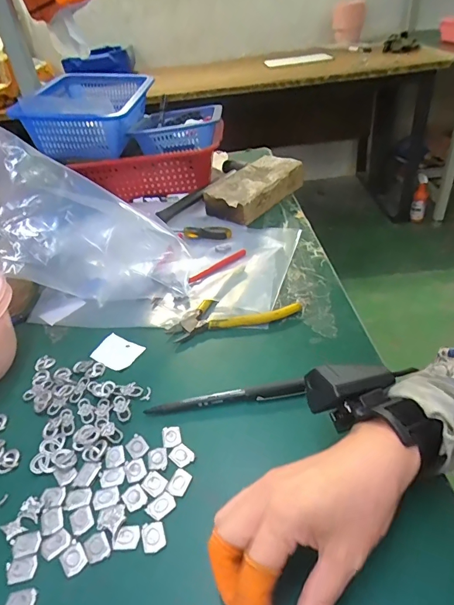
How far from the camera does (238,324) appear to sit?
46.4 centimetres

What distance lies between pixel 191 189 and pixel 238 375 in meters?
0.445

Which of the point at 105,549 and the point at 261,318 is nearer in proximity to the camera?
the point at 105,549

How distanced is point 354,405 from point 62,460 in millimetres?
248

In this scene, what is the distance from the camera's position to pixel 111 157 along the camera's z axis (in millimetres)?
691

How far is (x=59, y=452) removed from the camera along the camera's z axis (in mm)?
358

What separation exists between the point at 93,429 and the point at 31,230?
0.223 meters

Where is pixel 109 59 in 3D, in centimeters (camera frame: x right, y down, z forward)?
(-55.9, -115.2, 193.3)

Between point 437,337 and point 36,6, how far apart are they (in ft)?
5.540

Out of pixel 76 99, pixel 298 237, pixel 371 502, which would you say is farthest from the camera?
pixel 76 99

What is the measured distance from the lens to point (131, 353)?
0.452m

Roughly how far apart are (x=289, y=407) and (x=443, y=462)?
12.9cm

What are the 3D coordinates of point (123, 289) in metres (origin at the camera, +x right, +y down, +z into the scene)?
(-0.138, -0.018, 0.544)

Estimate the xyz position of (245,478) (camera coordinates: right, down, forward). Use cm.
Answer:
(1.5, 14.1, 32.5)

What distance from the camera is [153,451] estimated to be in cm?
34.7

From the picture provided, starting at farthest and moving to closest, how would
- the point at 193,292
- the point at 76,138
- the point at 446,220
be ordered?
1. the point at 446,220
2. the point at 76,138
3. the point at 193,292

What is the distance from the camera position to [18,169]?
451 millimetres

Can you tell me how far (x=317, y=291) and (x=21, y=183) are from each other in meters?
0.364

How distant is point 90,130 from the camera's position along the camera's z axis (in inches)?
25.90

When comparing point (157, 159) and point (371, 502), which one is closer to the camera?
point (371, 502)

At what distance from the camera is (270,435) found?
0.348 meters

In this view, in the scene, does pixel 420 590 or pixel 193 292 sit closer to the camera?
pixel 420 590

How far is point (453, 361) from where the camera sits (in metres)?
0.299
